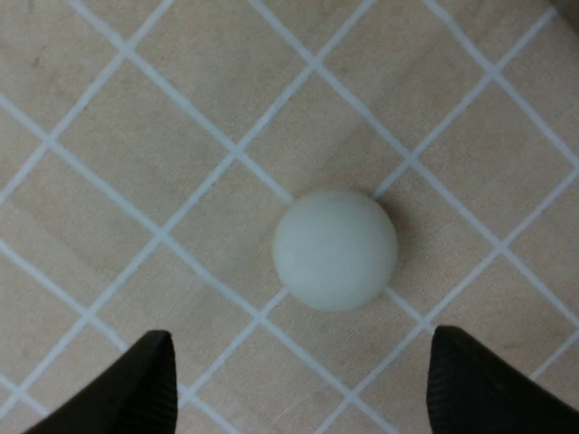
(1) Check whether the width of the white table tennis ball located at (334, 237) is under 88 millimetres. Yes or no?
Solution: yes
